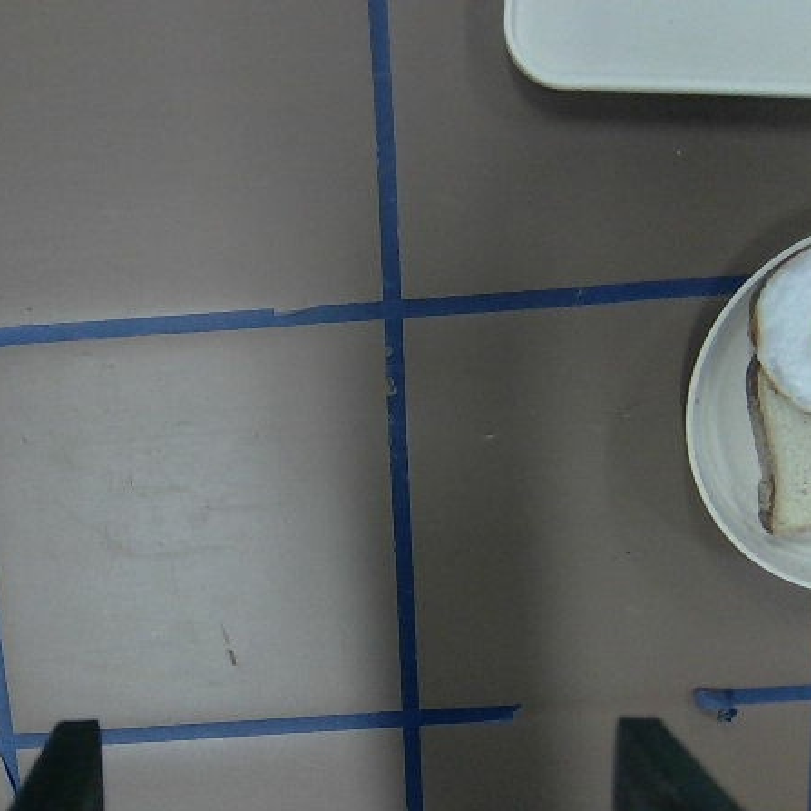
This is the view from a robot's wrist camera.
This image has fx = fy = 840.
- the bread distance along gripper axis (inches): 11.6
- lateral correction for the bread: right
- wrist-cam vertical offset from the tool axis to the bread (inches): up by 0.7
